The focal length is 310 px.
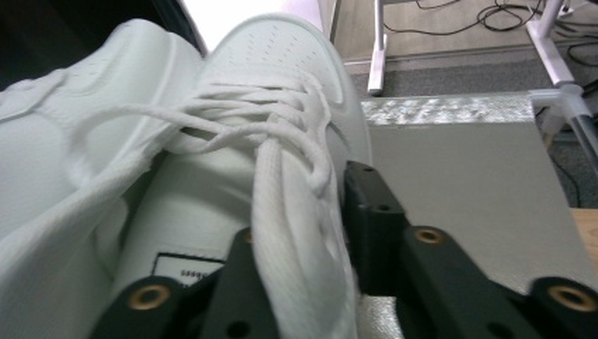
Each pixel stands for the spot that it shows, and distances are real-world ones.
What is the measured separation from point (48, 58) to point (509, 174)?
4.754ft

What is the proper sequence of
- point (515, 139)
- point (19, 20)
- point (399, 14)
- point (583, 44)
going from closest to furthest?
point (515, 139) → point (19, 20) → point (583, 44) → point (399, 14)

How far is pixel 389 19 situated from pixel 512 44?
0.683 meters

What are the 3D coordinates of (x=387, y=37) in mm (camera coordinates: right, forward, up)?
(506, 1744, 751)

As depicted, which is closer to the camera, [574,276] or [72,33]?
[574,276]

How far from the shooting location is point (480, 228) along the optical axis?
16.1 cm

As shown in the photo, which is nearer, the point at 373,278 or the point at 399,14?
the point at 373,278

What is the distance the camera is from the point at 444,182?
182 millimetres

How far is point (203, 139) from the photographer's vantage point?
9.5 cm

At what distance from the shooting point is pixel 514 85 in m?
1.324

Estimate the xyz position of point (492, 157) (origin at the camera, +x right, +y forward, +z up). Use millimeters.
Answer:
(117, 184, 7)

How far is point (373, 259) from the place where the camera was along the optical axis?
7.6 cm

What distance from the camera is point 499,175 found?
0.176 m

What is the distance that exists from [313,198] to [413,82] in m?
1.559

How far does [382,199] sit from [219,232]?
0.159ft

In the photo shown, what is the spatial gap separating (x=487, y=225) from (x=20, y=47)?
4.700 ft

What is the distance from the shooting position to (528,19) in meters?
1.581

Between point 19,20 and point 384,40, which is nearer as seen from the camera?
point 19,20

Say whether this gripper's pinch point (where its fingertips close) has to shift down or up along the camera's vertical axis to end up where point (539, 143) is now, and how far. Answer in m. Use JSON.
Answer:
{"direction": "up", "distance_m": 0.022}

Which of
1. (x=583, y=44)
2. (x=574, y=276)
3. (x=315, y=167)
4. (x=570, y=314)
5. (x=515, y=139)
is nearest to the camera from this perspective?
(x=570, y=314)

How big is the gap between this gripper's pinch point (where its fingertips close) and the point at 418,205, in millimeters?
90

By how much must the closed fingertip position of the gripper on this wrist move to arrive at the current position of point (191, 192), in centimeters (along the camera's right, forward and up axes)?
(-4.2, -1.7, -0.1)

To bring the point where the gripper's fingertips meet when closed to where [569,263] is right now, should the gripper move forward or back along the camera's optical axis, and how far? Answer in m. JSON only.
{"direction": "forward", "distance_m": 0.029}

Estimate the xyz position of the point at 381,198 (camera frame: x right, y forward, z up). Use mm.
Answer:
(22, 82, -8)

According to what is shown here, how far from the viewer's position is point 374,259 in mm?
76

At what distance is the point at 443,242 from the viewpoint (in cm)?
6.8

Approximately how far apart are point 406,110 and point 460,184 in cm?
6.8
